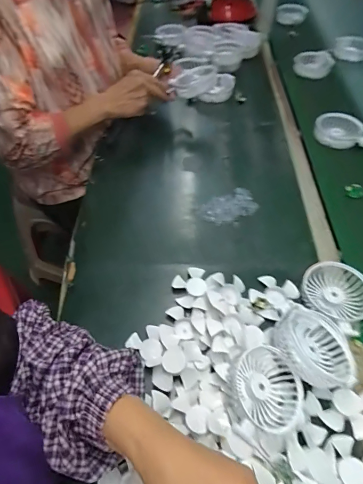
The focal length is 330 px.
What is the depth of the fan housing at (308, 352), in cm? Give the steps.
Edge pixels: (288, 310), (351, 386)
Actual span ≈ 12.4 cm
Span in the image = √((351 − 288)² + (386 − 310)²) = 99 px
Depth = focal length × actual span ÷ span in the image = 330 × 12.4 ÷ 99 = 41.3 cm
